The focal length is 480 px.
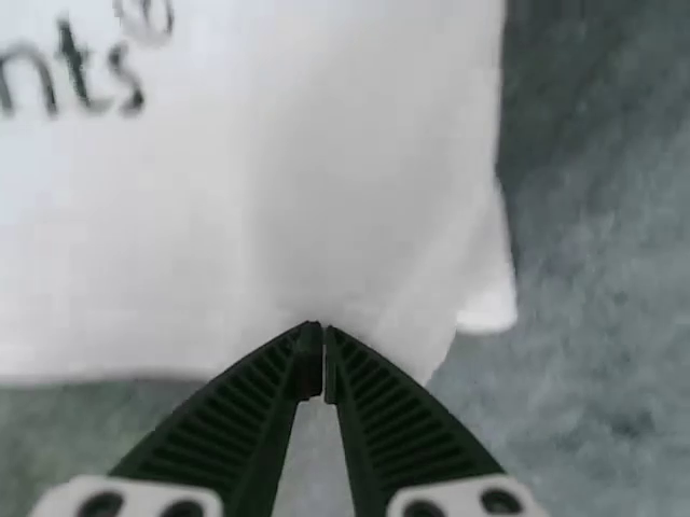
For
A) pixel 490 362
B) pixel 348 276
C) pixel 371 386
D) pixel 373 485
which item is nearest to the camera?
pixel 373 485

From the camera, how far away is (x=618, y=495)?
17.3 cm

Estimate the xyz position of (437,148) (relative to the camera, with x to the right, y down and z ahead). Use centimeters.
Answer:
(1.8, -2.5, 10.7)

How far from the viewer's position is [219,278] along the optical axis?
127 mm

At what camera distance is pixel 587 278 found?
0.135 metres

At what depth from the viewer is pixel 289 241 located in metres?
0.121

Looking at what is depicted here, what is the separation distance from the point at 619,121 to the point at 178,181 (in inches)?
4.07

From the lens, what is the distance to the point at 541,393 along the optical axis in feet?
0.505

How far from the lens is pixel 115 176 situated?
0.361ft

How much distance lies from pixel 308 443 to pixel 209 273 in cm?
7.7

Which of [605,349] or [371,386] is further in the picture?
[605,349]

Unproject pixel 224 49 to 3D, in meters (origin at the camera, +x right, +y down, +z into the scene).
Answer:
(-0.026, -0.041, 0.095)

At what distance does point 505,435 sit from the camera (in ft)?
0.535

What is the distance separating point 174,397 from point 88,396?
0.029 m

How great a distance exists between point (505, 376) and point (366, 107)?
9.6 cm

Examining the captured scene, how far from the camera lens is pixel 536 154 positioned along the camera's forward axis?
0.391ft

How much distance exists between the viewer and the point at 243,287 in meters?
0.128

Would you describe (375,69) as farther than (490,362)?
No

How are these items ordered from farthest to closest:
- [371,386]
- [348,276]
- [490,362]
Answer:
[490,362] > [348,276] > [371,386]

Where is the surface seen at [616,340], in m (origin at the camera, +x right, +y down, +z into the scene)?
(0.077, 0.024, 0.144)

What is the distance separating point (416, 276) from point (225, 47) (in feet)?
0.224
